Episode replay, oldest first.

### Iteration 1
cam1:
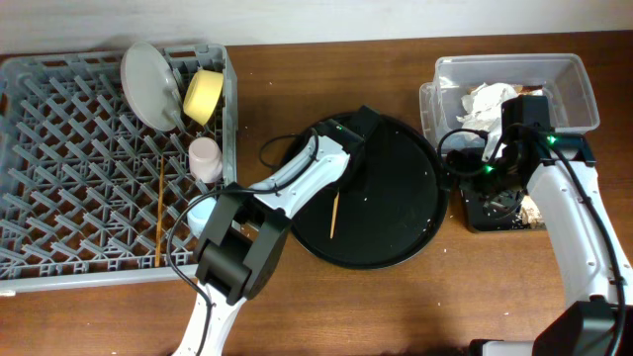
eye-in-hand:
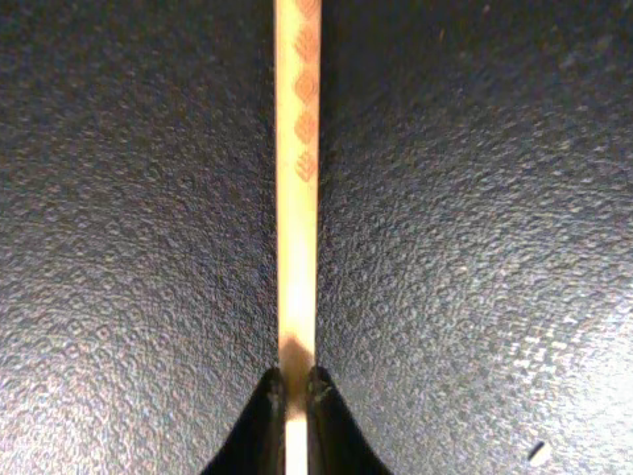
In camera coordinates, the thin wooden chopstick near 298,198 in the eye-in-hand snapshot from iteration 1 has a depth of 8.6 centimetres.

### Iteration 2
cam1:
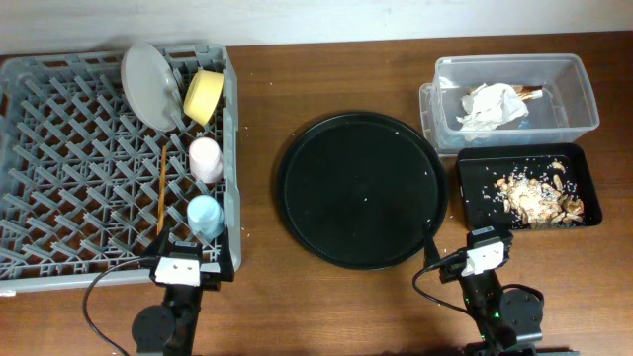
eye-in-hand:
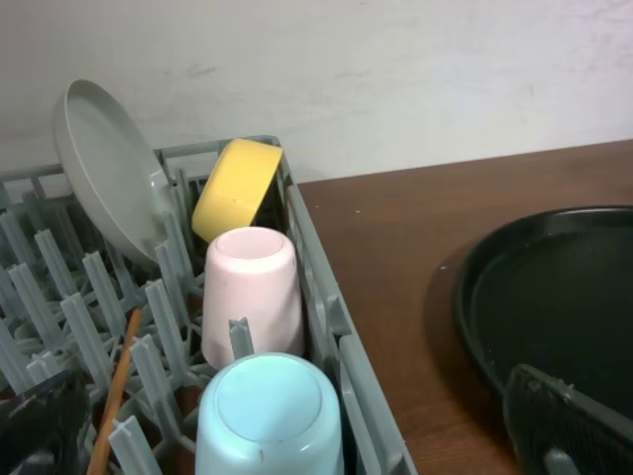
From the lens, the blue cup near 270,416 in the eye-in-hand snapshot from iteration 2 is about 16.5 centimetres away.
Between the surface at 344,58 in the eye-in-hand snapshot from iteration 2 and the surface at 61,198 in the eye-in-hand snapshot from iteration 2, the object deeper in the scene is the surface at 344,58 in the eye-in-hand snapshot from iteration 2.
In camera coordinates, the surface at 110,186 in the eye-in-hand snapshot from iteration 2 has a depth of 40.8 centimetres.
